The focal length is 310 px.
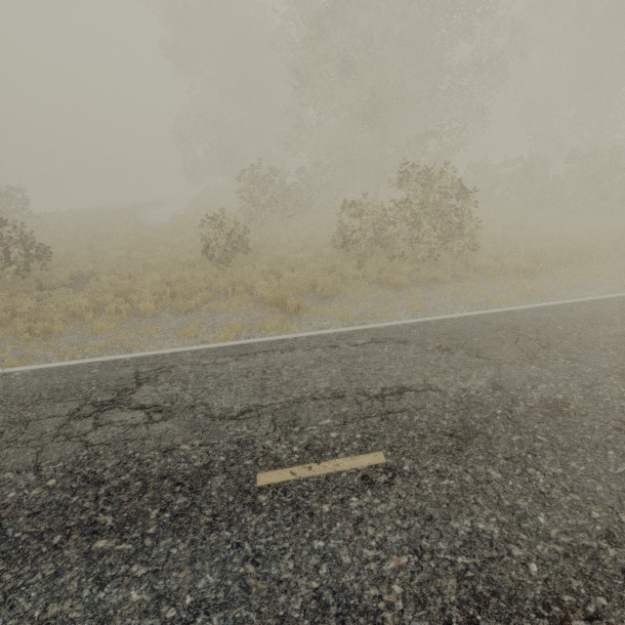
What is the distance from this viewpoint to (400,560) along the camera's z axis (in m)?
3.29

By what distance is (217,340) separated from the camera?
24.5 ft

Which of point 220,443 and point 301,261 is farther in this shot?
point 301,261

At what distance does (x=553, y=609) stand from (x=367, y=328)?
210 inches

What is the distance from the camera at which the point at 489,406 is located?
16.7 feet

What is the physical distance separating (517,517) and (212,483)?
371 centimetres

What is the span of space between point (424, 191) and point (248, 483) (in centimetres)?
966

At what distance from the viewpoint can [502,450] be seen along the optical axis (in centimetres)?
438

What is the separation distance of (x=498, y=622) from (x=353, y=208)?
11491 millimetres

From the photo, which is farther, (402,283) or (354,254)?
(354,254)

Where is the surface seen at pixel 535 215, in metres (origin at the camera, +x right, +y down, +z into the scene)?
(12.11, -5.27, 16.95)

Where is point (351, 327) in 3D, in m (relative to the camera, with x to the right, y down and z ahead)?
(0.95, 0.37, 7.70)

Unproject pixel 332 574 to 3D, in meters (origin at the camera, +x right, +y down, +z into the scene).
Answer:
(0.20, 2.68, 3.20)

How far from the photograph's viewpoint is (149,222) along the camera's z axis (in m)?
22.1

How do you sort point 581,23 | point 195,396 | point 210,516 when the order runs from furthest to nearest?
1. point 581,23
2. point 195,396
3. point 210,516

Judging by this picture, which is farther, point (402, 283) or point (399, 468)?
point (402, 283)

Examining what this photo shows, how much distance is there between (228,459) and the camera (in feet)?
14.5

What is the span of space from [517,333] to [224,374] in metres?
6.48

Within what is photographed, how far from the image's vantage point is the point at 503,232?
13.6 metres

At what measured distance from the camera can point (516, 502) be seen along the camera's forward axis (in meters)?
3.76

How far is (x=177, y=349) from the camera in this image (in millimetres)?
7141

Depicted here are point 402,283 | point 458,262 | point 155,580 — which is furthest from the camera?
point 458,262

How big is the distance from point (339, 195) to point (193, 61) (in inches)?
642
